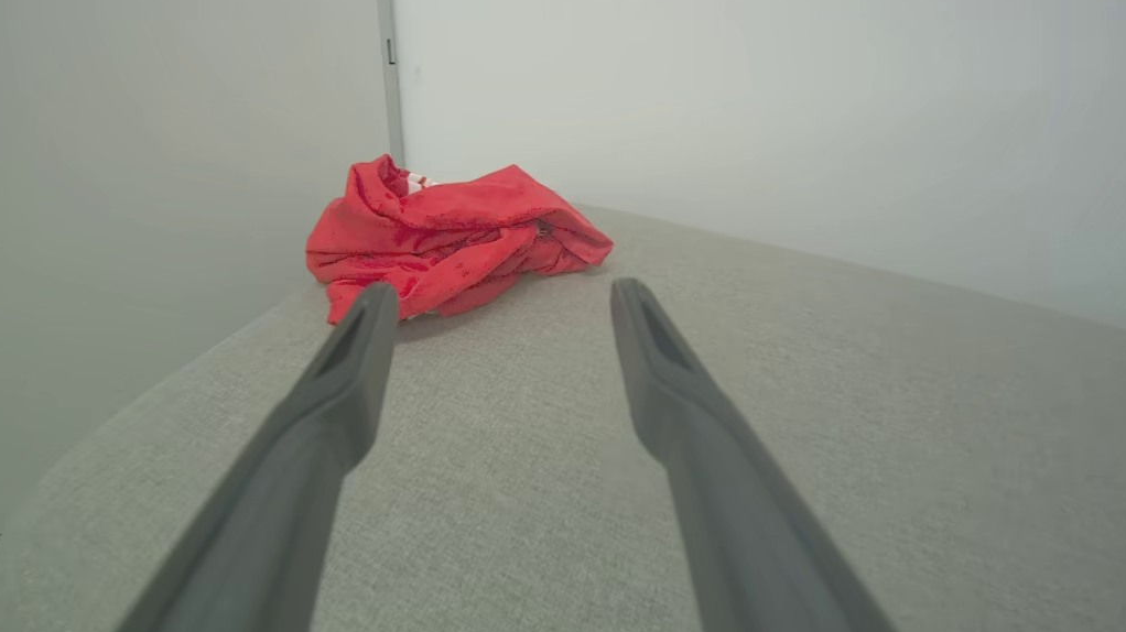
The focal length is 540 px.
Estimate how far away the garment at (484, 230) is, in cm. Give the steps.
Real size ≈ 21.3 cm
Endpoints: (308, 242), (589, 224)
Apparent size = √((589 - 308)² + (242 - 224)²) = 282 px
Depth = focal length · real size / apparent size = 540 · 21.3 / 282 = 40.8 cm
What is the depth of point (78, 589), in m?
0.225
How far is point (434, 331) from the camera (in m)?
0.354
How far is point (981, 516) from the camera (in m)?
0.234
